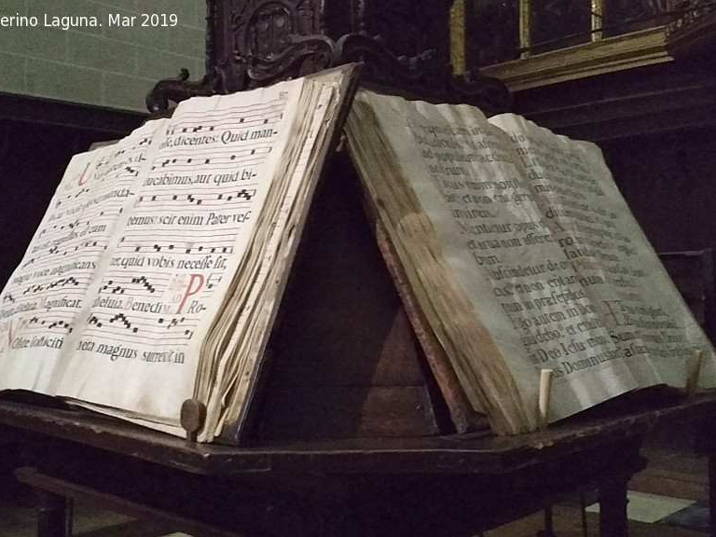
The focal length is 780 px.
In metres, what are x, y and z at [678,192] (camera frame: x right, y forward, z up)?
(2.17, 5.41, 0.52)

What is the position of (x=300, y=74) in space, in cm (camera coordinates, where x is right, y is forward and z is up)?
(-11, 148, 37)

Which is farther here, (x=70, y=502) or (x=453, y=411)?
(x=70, y=502)

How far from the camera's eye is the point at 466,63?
19.7 ft

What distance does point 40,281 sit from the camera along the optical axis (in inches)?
47.0

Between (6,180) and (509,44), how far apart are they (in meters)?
3.68

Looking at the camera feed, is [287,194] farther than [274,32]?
No

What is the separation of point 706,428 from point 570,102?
347 cm

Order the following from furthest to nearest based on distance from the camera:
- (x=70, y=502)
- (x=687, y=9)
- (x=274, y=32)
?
(x=687, y=9)
(x=70, y=502)
(x=274, y=32)

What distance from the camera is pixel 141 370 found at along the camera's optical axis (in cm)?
90

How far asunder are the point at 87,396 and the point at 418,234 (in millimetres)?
456

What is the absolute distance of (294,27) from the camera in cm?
152

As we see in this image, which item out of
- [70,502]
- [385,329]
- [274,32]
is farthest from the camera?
[70,502]

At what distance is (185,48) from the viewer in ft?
16.2

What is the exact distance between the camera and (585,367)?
1.00 m

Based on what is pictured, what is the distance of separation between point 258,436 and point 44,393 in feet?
1.12

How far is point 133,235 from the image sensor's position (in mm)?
1061

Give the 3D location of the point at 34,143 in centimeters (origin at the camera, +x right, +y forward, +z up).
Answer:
(-183, 431, 71)

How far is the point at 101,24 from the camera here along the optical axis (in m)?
4.51

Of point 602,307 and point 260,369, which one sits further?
point 602,307

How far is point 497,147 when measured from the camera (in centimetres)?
118

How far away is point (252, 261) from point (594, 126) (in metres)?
5.09

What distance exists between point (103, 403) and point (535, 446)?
0.50m
